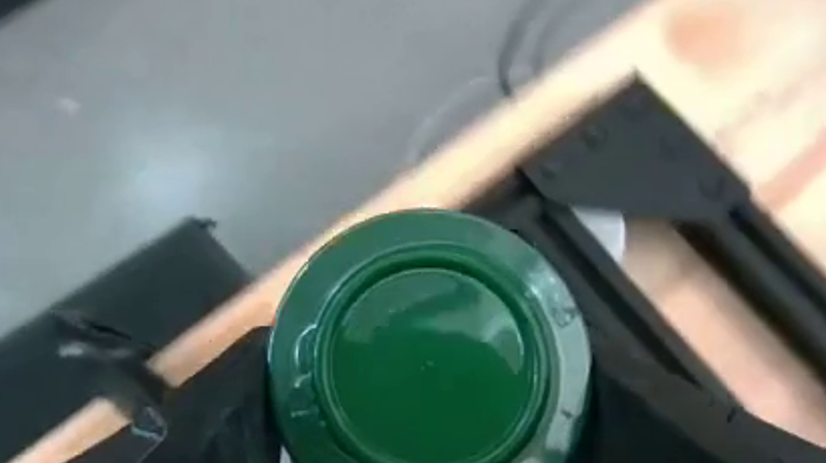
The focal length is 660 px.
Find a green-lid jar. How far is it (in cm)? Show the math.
Pixel: (428, 365)
Edges: (268, 362), (590, 384)
Span in pixels = sqrt((590 - 268)**2 + (384 - 362)**2) = 323 px
Real span ~ 4.3 cm
Distance = focal length * real span / span in pixels = 660 * 4.3 / 323 = 8.8 cm
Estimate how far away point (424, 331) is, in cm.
8.7
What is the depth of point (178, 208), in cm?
117.5
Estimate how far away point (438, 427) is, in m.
0.085
